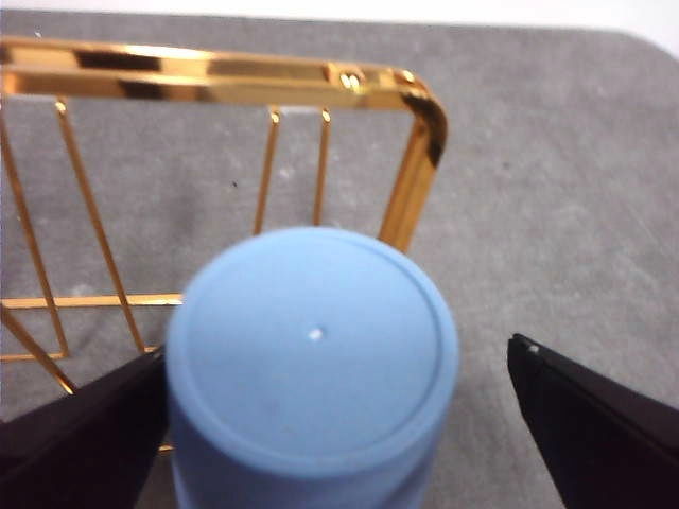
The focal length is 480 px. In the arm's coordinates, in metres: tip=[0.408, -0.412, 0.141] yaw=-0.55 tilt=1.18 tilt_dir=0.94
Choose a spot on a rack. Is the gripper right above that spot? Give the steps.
Rack: pixel (213, 80)
Spot straight below the gripper: (347, 352)
Gap right in the picture: about -0.041 m
Gap up in the picture: about 0.031 m
Picture right, in the arm's axes = (cos(yaw), sin(yaw)) = (cos(-0.55), sin(-0.55)) = (0.853, -0.523)
Picture up, in the arm's axes = (-sin(yaw), cos(yaw)) = (0.523, 0.853)
Move = gap right * picture right + gap up * picture up = -0.041 * (0.853, -0.523) + 0.031 * (0.523, 0.853) = (-0.019, 0.048) m
Goal = tip + move = (0.408, -0.412) + (-0.019, 0.048) = (0.389, -0.364) m
Length of the move = sqrt((-0.019)^2 + 0.048^2) = 0.052 m
Lined up (within 0.02 m)? 0.052 >= 0.02, so no
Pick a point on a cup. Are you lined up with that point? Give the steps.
Cup: pixel (313, 339)
Spot straight below the gripper: (347, 352)
Gap right in the picture: about -0.012 m
Gap up in the picture: about -0.018 m (measured parallel to the ground, though from here the point appears above the landing spot)
Picture right, in the arm's axes = (cos(yaw), sin(yaw)) = (cos(-0.55), sin(-0.55)) = (0.853, -0.523)
Picture up, in the arm's axes = (-sin(yaw), cos(yaw)) = (0.523, 0.853)
Move = gap right * picture right + gap up * picture up = -0.012 * (0.853, -0.523) + (-0.018) * (0.523, 0.853) = (-0.020, -0.009) m
Goal = tip + move = (0.408, -0.412) + (-0.020, -0.009) = (0.388, -0.421) m
Length of the move = sqrt((-0.020)^2 + (-0.009)^2) = 0.022 m
Lined up (within 0.02 m)? 0.022 >= 0.02, so no
